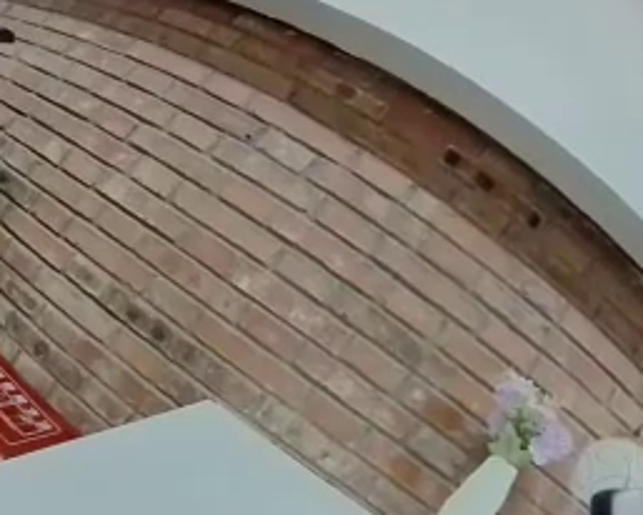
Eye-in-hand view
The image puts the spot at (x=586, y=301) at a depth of 67.0cm.
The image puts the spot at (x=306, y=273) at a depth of 68.4cm.
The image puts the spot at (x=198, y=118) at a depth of 78.1cm.
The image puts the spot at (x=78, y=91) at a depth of 82.3cm.
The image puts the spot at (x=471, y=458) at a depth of 59.0cm.
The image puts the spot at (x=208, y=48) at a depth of 83.4cm.
